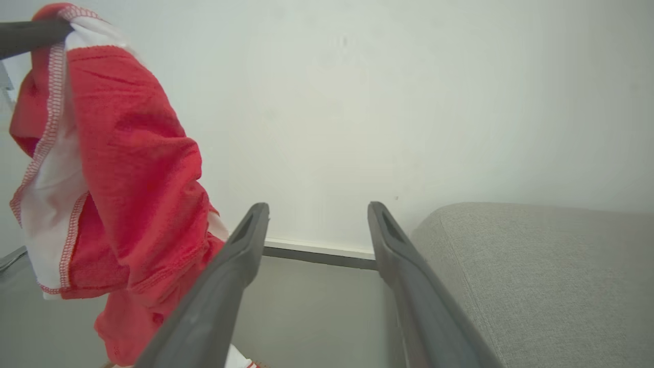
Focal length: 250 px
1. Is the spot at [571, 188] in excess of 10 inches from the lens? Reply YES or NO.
YES
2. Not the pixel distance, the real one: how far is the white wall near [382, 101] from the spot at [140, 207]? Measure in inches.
19.4 inches
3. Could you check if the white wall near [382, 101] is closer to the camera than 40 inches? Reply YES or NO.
YES
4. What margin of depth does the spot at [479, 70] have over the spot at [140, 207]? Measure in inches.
11.8 inches
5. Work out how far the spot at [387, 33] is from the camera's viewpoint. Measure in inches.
18.8 inches
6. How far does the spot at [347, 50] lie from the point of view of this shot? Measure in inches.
19.7 inches
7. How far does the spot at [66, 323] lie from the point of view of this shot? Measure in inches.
23.3 inches
